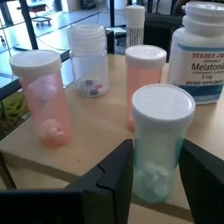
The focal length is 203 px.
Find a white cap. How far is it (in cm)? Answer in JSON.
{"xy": [163, 102], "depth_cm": 8.6}
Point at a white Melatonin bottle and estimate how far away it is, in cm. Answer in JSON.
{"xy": [204, 53], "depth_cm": 15.9}
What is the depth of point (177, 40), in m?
0.165
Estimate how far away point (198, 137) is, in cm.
15.8
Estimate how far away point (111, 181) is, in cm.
6.2
